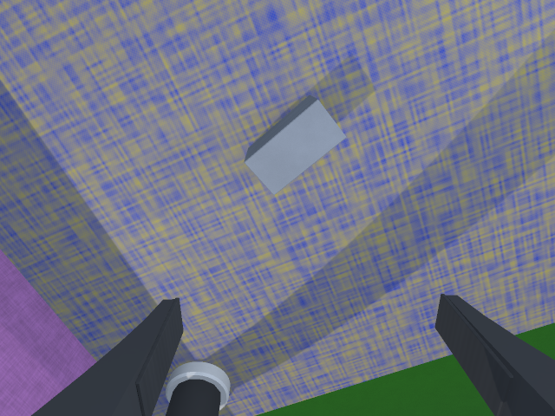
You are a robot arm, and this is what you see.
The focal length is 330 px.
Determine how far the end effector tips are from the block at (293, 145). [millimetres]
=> Around 208 mm to the block at (293, 145).
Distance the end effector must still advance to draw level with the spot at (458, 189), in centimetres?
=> Still 27.6 cm.
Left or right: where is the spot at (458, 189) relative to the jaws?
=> Right, that's it.
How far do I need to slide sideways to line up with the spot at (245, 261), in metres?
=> For the spot at (245, 261): 0.046 m to the left.
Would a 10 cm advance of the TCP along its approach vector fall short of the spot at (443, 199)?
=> yes
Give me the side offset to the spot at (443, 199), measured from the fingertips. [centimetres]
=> 18.5 cm to the right, more or less.
